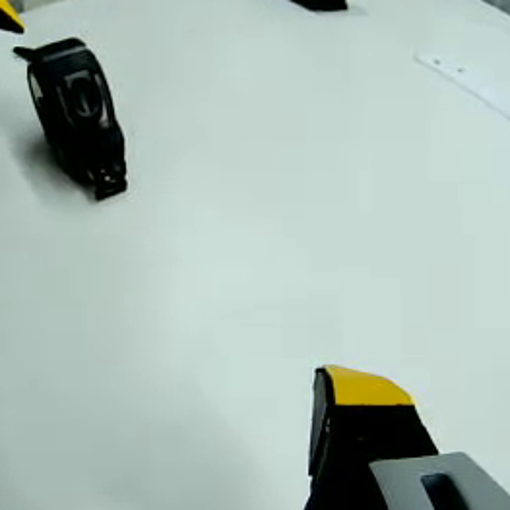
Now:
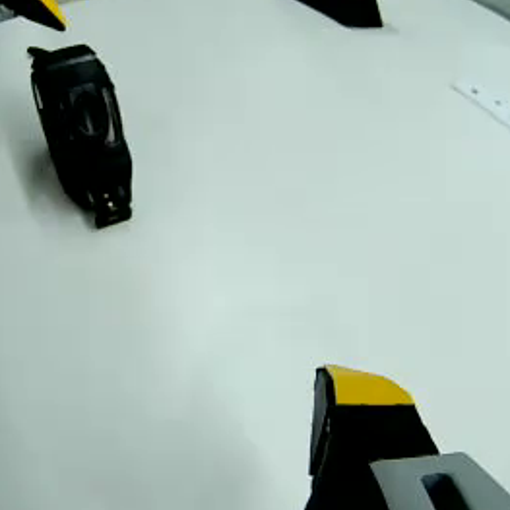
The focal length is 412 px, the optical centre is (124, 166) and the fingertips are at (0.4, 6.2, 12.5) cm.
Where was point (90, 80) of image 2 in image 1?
[83, 68]
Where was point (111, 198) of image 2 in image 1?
[107, 173]
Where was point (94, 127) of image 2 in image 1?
[89, 108]
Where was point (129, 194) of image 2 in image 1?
[124, 168]
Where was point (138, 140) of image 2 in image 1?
[126, 122]
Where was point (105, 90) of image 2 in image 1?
[97, 76]
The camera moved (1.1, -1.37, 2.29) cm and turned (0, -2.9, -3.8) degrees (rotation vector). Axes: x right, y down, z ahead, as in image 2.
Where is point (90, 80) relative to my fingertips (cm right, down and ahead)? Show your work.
Same point in image 1: (83, 68)
Lens distortion: small
With the camera's turn undone = (83, 68) rotated by (0, 2.9, 3.8) degrees = (111, 67)
Parallax in x = 111 − 90 = 21 px
Pixels from centre = 111 − 124 = -13 px
Depth = (focal length × move right − pixels from centre × move ahead) / parallax = (412 × 1.1 − (-13) × 2.29) / 21 = (453.2 − (-29.77)) / 21 = 482.97 / 21 = 23.0 cm
Right of the camera = (x − centre x) × depth / focal length = (90 − 124) × 23.0 / 412 = -1.9 cm
Down from the camera = (y − centre y) × depth / focal length = (80 − 166) × 23.0 / 412 = -4.8 cm
Offset = (right, down, depth) − fingertips = (-1.9, -4.8, 23.0) − (0.4, 6.2, 12.5) = (-2.3, -11.0, 10.5) cm
Between the fingers? no
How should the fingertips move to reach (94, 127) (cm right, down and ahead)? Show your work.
Same point in image 1: (89, 108)
Lens distortion: small
With the camera's turn undone = (89, 108) rotated by (0, 2.9, 3.8) degrees = (114, 107)
Parallax in x = 114 − 94 = 20 px
Pixels from centre = 114 − 124 = -10 px
Depth = (focal length × move right − pixels from centre × move ahead) / parallax = (412 × 1.1 − (-10) × 2.29) / 20 = (453.2 − (-22.9)) / 20 = 476.1 / 20 = 23.8 cm
Right of the camera = (x − centre x) × depth / focal length = (94 − 124) × 23.8 / 412 = -1.7 cm
Down from the camera = (y − centre y) × depth / focal length = (127 − 166) × 23.8 / 412 = -2.3 cm
Offset = (right, down, depth) − fingertips = (-1.7, -2.3, 23.8) − (0.4, 6.2, 12.5) = (-2.1, -8.5, 11.3) cm
Between the fingers? no
